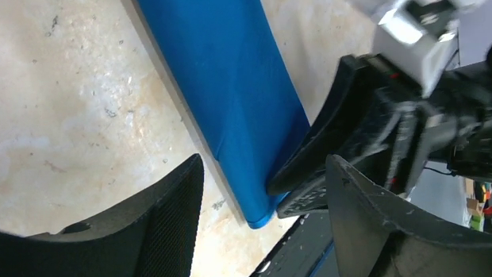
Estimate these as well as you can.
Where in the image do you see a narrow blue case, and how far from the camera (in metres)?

x=217, y=48, 0.210 m

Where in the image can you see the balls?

I can't find the balls in this picture.

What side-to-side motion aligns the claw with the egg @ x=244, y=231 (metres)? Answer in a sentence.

I don't see the egg anywhere in the frame.

